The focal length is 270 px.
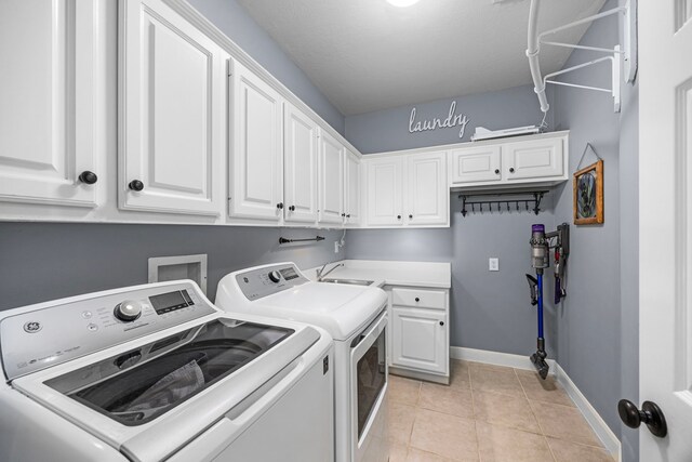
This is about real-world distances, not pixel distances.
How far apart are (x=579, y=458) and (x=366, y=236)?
2349mm

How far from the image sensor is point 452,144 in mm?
2689

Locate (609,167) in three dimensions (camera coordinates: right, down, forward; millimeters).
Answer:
(1581, -383, 1638)

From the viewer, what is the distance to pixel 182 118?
38.4 inches

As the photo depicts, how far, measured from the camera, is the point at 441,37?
2.02 metres

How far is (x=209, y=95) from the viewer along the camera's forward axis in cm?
109

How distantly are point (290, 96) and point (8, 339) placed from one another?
1.47 meters

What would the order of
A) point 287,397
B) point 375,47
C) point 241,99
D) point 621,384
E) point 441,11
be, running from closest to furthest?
point 287,397, point 241,99, point 621,384, point 441,11, point 375,47

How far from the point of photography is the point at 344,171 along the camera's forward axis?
2.45 meters

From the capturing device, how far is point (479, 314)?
2789 millimetres

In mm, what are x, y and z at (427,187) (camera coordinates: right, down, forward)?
(801, -425, 2678)

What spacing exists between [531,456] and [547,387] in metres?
0.89

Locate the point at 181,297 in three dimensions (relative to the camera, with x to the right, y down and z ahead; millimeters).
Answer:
(-646, 259, 1069)

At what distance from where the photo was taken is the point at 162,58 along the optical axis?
0.91m

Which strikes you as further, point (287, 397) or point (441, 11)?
point (441, 11)

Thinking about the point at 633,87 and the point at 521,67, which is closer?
the point at 633,87

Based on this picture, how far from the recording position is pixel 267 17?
1.86 metres

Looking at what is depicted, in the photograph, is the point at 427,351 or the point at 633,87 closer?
the point at 633,87

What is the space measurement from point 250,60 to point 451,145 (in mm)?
1951

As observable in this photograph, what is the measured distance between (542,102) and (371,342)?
189 centimetres

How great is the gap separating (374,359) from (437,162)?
195 cm

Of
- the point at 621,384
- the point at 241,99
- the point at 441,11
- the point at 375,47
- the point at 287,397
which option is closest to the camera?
the point at 287,397

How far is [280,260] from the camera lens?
2.07m
